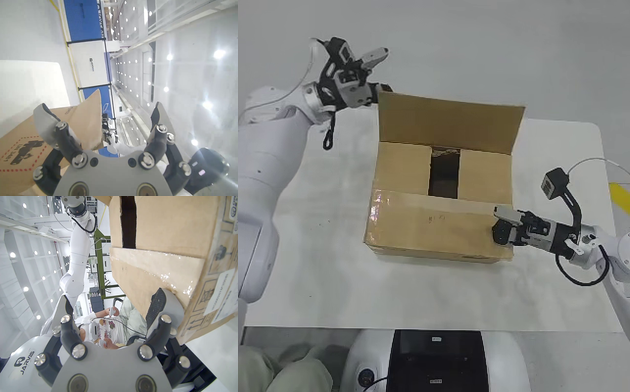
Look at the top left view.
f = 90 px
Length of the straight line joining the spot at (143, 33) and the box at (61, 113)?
5.97 m
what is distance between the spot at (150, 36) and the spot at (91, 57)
3.82 m
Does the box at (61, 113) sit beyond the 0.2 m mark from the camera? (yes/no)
yes
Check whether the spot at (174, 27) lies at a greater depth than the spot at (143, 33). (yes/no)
no
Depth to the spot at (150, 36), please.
4.58 m
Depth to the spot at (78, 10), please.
2.30 m
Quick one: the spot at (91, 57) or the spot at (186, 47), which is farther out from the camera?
the spot at (186, 47)
